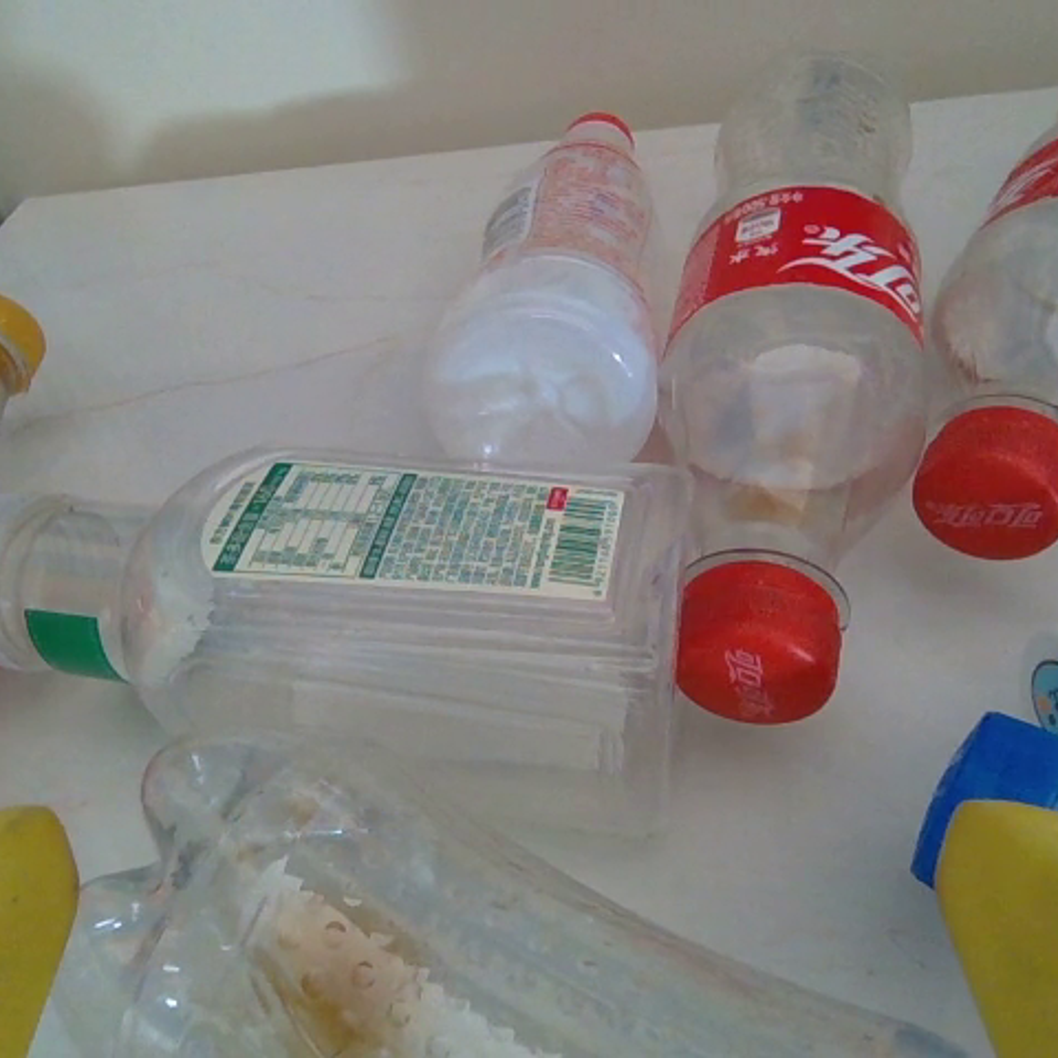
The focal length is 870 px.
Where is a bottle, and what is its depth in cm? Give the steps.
Pixel: (792, 358)
Opposite edges: (663, 395), (923, 383)
Size in pixels = sqrt((923 - 663)^2 + (395 - 383)^2) = 260 px
True size ≈ 5.5 cm
Depth = focal length * true size / size in pixels = 870 * 5.5 / 260 = 18.4 cm
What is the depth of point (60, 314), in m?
0.346
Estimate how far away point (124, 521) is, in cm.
18.4
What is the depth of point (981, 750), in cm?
13.3
